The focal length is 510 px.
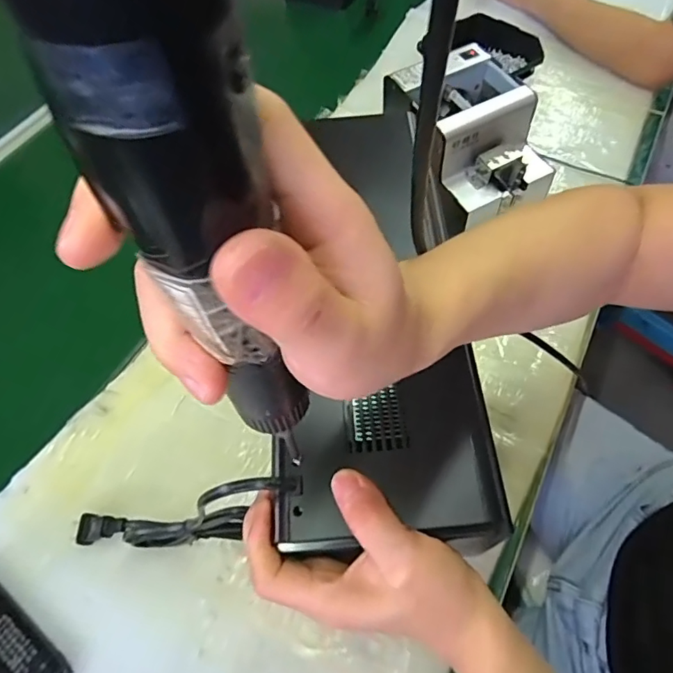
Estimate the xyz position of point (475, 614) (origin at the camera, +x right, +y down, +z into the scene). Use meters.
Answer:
(0.076, 0.149, 0.292)

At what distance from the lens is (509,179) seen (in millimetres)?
551

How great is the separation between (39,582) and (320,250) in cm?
46.7

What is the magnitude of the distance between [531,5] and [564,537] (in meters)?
0.817

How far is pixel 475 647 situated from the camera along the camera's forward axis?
0.947ft

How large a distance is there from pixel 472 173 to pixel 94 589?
54.3 centimetres

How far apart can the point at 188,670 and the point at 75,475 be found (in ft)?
0.656

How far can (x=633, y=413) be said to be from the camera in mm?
1381

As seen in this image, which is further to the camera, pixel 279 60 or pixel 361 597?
pixel 279 60

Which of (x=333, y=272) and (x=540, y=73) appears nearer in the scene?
(x=333, y=272)

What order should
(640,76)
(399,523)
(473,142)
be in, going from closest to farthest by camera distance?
1. (399,523)
2. (473,142)
3. (640,76)

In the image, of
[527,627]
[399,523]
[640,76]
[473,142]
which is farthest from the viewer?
[640,76]

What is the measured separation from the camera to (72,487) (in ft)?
1.682

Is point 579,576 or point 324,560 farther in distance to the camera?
point 579,576

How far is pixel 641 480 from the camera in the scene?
57.2cm

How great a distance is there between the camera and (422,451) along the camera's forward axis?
0.391m

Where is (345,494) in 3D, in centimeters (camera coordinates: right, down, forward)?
(0.6, 8.5, 29.2)

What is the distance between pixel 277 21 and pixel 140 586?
830 mm

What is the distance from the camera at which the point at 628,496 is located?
56.0 centimetres

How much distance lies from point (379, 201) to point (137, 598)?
1.402ft

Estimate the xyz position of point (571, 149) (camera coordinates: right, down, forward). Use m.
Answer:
(0.326, -0.260, 0.670)

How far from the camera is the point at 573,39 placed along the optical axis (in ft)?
2.525

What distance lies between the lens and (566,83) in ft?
2.380
